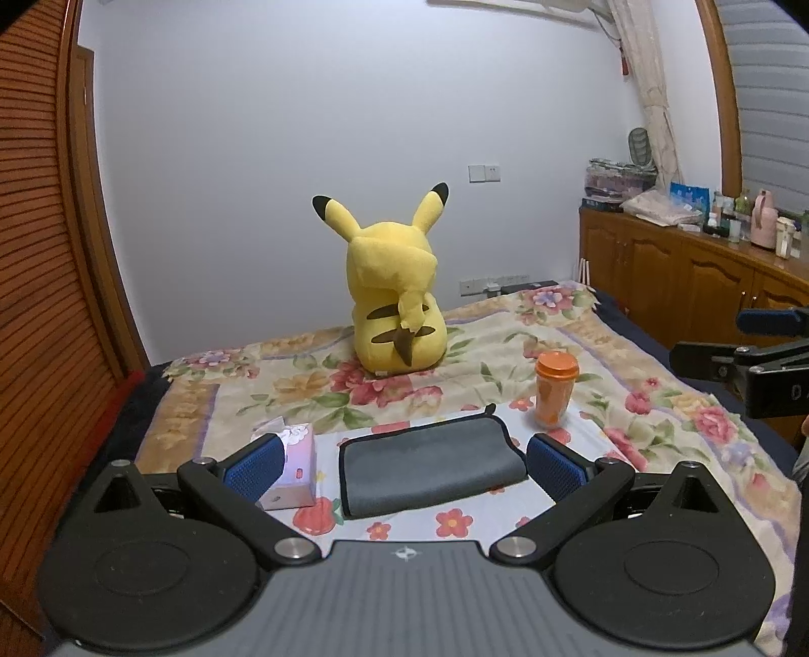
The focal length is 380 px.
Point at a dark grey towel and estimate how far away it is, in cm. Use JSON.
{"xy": [453, 459], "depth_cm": 58.8}
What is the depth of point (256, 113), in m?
1.351
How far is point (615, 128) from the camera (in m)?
1.638
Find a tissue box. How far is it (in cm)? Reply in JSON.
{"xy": [293, 491], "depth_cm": 51.3}
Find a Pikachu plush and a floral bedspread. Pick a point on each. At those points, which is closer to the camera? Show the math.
Pikachu plush: pixel (400, 329), depth ≈ 83.3 cm
Floral bedspread: pixel (310, 377), depth ≈ 93.5 cm
Depths: 83.3 < 93.5
Closer: Pikachu plush
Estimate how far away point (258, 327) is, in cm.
180.3
